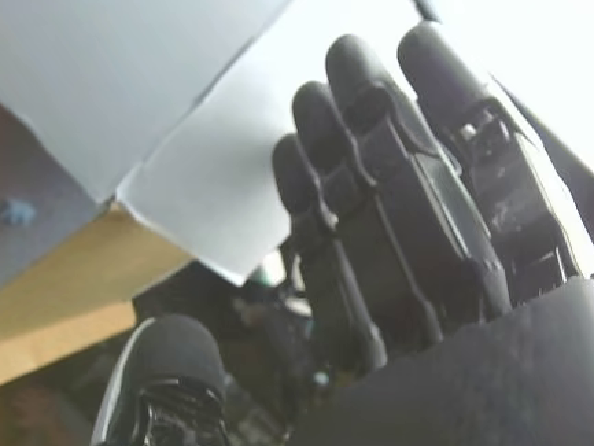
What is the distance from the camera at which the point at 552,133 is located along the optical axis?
45.7 cm

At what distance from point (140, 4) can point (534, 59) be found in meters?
0.375

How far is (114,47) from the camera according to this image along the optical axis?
181 millimetres

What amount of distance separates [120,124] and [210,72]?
38 millimetres

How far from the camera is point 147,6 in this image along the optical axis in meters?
0.179

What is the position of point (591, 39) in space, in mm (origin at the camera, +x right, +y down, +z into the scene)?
(246, -157, 361)

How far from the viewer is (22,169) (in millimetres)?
406

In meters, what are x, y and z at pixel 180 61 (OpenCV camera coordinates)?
(-0.039, -0.056, 0.176)

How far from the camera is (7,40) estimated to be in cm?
19.1

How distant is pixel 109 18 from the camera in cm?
18.2

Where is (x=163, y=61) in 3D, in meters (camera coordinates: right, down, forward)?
(-0.045, -0.056, 0.177)

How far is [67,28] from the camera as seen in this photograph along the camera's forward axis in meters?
0.185

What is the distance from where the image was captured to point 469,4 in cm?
42.9

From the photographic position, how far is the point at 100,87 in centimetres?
18.2
